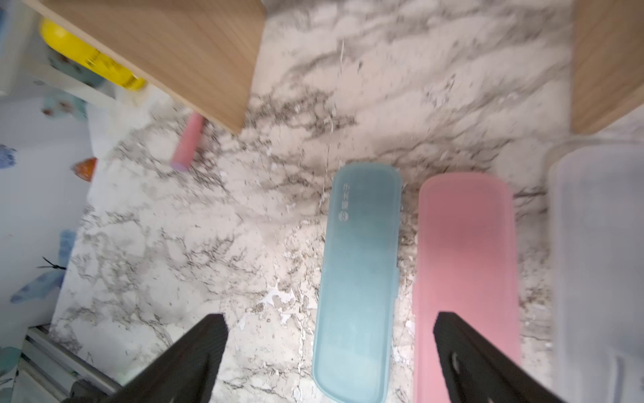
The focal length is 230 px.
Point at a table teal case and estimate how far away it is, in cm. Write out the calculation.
Position in the image: (359, 287)
Edges: (321, 279), (398, 287)
Size in pixels = sqrt((398 - 321)^2 + (287 - 279)^2) = 77 px
Real size ≈ 7.6 cm
Depth = focal length * real size / size in pixels = 230 * 7.6 / 77 = 22.7 cm
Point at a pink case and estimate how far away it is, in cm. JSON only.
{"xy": [466, 276], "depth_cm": 19.5}
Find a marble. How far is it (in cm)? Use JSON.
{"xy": [430, 87], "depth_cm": 24.8}
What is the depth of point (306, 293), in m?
0.259
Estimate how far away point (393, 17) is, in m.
0.280
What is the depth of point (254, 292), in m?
0.282
